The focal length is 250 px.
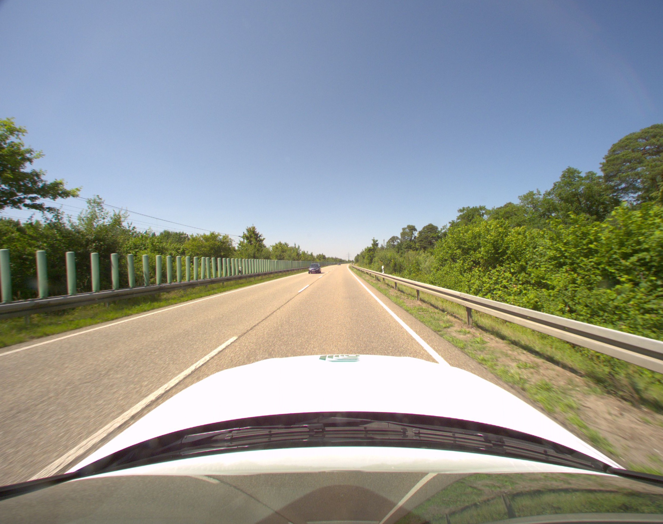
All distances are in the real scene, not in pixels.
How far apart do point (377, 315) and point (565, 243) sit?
598 cm

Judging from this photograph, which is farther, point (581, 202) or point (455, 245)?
point (581, 202)

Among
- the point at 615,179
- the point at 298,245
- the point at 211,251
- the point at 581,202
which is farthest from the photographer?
the point at 298,245

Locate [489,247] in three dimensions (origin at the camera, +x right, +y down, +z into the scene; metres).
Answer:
(6.22, -0.52, 10.04)

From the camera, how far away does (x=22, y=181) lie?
807cm

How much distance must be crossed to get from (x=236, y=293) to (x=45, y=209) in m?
7.40

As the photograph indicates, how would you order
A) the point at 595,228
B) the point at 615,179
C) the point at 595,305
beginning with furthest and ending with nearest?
1. the point at 615,179
2. the point at 595,228
3. the point at 595,305

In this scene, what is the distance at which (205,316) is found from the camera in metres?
7.25

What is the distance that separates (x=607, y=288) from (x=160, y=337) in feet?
33.9

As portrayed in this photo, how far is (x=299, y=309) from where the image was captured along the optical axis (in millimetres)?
8105

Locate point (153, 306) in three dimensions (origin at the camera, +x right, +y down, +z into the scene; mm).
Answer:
(-6449, 1582, 8748)

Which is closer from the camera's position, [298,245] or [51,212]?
[51,212]

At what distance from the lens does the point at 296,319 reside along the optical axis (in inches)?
268

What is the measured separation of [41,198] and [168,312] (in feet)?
20.0

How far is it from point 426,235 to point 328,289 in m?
70.7

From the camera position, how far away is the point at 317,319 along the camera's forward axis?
6.71m

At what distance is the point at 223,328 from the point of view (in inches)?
231

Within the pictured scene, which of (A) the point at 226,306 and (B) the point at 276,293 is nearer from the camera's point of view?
(A) the point at 226,306

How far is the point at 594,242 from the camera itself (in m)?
5.92

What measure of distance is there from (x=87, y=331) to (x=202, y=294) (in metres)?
6.12

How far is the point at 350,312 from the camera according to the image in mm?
7628

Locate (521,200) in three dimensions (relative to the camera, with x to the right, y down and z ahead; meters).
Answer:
(31.04, -9.86, 41.48)

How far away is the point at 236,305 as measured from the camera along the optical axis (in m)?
9.10
